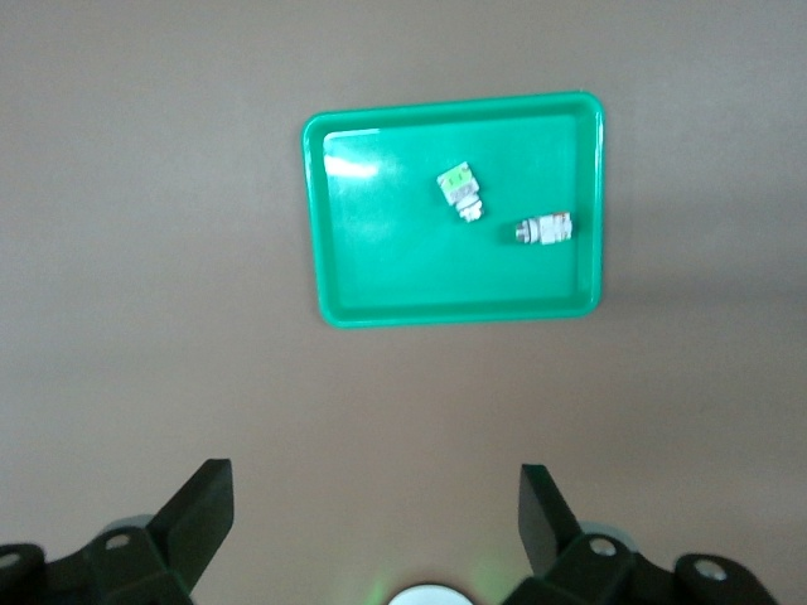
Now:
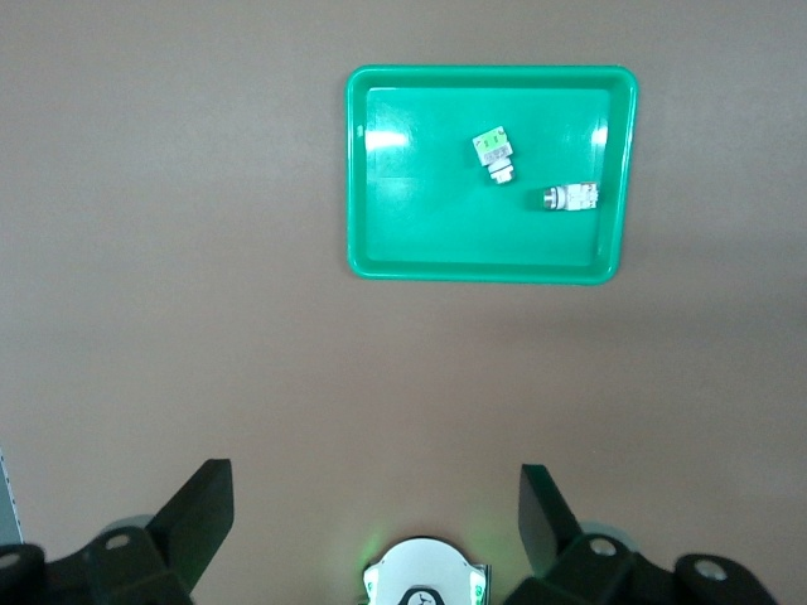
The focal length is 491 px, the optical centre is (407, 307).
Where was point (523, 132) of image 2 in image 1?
[490, 166]
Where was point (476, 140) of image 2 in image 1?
[440, 179]
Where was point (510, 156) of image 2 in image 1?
[477, 192]
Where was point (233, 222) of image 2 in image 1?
[202, 280]
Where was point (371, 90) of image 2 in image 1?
[328, 136]
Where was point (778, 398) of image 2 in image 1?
[784, 417]
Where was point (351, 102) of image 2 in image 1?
[308, 151]
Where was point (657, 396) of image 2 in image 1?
[656, 423]
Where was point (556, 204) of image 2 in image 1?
[530, 238]
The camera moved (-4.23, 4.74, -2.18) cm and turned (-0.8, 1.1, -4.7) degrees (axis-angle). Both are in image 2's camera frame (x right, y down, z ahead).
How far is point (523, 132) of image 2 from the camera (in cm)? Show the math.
In image 1: (490, 166)
Lens distortion: small
With the camera's turn undone = (490, 166) rotated by (0.8, -1.1, 4.7) degrees = (492, 166)
Parallax in y = 166 - 132 = 34 px
Pixels from centre = 166 - 307 = -141 px
Depth = (focal length · move down - pixels from centre · move ahead) / parallax = (491 · 4.74 - (-141) · (-2.18)) / 34 = (2327.34 - 307.38) / 34 = 2019.96 / 34 = 59.4 cm
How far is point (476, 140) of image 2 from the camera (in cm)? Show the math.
In image 1: (440, 179)
Lens distortion: small
With the camera's turn undone = (440, 179) rotated by (0.8, -1.1, 4.7) degrees = (441, 175)
Parallax in x = 441 - 476 = -35 px
Pixels from centre = 441 - 407 = 34 px
Depth = (focal length · move right - pixels from centre · move ahead) / parallax = (491 · (-4.23) - 34 · (-2.18)) / (-35) = (-2076.93 - (-74.12)) / (-35) = -2002.81 / (-35) = 57.2 cm
